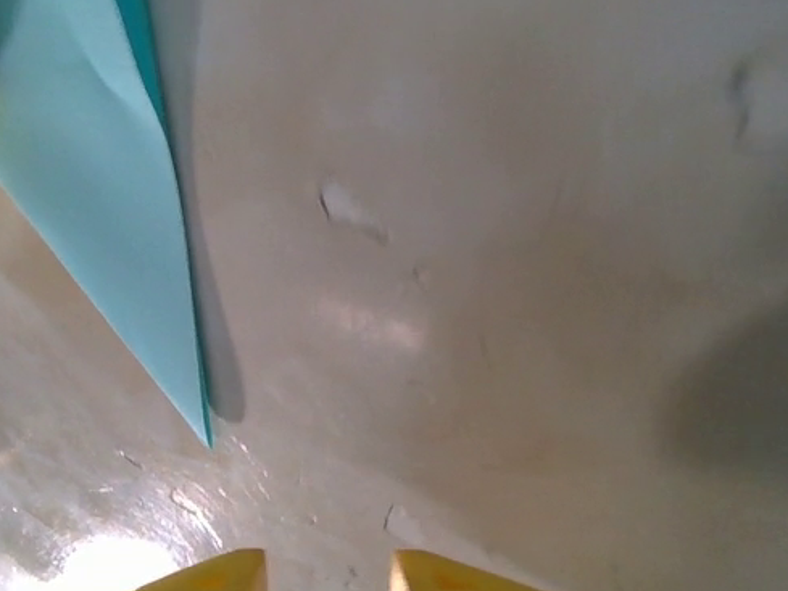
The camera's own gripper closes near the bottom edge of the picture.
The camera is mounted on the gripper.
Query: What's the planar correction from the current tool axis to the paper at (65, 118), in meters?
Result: Left by 0.048 m; up by 0.059 m
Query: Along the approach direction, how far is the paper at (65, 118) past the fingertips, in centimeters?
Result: About 5.3 cm
